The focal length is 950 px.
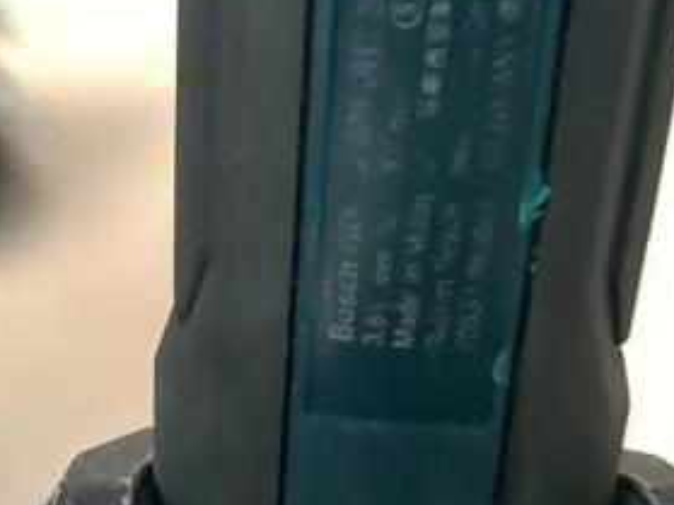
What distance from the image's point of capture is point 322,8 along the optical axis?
2.40 inches

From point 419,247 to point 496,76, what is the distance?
0.46 inches

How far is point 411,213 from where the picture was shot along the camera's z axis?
0.203 feet

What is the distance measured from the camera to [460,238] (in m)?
0.062

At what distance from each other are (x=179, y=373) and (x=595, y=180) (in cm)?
3.2

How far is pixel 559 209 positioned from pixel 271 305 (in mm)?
20

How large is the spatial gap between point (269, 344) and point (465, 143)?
18 mm

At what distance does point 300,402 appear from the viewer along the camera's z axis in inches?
2.53

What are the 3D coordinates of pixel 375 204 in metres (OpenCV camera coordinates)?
(0.002, -0.003, 0.062)

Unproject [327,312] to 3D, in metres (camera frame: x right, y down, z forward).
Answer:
(-0.001, 0.004, 0.063)

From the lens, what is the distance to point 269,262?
6.4 cm

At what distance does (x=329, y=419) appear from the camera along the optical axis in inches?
2.52

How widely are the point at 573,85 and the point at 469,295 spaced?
1.5 centimetres

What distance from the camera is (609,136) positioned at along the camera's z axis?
0.063m

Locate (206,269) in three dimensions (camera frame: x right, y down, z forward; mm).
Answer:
(-9, 1, 66)

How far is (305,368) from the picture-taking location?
6.4 centimetres

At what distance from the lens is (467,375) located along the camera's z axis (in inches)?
2.50
